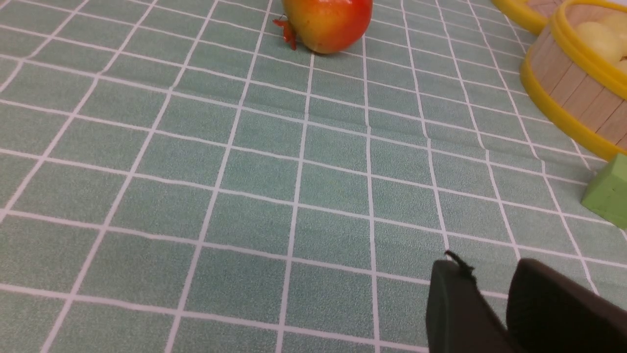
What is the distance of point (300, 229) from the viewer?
256 millimetres

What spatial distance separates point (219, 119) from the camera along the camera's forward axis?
303 millimetres

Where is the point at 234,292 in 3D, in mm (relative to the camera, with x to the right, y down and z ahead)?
(-41, 55, 220)

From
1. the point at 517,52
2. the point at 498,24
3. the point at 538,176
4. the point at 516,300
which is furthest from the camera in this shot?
the point at 498,24

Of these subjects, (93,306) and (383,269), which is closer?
(93,306)

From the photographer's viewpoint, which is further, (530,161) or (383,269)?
(530,161)

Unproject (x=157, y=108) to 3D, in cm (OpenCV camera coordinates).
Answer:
(-10.6, -4.9, 29.6)

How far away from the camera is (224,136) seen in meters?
0.293

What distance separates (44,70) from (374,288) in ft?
0.836

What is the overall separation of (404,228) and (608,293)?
13.7cm

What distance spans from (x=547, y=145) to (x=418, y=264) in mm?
205

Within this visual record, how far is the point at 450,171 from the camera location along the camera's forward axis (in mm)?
328

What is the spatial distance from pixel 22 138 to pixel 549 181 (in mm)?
364

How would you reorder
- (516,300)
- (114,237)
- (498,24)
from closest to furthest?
1. (516,300)
2. (114,237)
3. (498,24)

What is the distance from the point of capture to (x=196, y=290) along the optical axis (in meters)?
0.216

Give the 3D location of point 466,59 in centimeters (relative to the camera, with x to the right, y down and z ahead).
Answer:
(15.5, -12.7, 46.0)

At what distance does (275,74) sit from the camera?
0.358m

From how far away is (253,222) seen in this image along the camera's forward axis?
25.1 centimetres

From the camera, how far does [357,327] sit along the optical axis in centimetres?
22.4

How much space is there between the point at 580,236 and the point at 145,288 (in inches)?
11.30

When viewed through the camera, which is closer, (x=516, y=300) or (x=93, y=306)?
(x=516, y=300)

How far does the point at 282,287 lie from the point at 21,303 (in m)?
0.116

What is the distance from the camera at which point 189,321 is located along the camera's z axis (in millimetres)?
205
